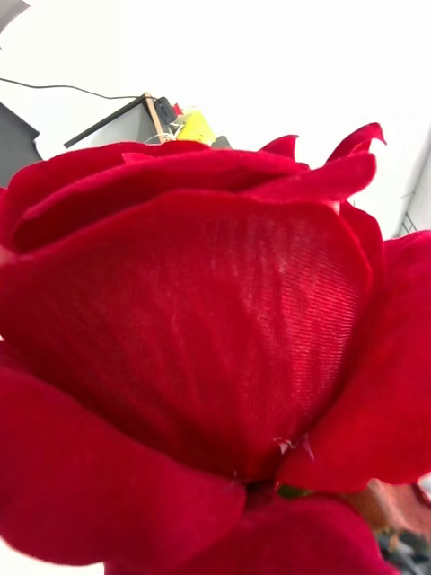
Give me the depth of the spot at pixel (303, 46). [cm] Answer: about 201.1 centimetres
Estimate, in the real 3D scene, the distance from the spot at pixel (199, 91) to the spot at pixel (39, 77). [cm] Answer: about 88.1 centimetres
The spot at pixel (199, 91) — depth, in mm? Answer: about 2111 millimetres
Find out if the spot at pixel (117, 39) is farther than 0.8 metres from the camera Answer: yes
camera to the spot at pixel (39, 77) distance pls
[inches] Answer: about 69.6 inches
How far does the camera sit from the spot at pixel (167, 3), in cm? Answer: about 161.5 centimetres
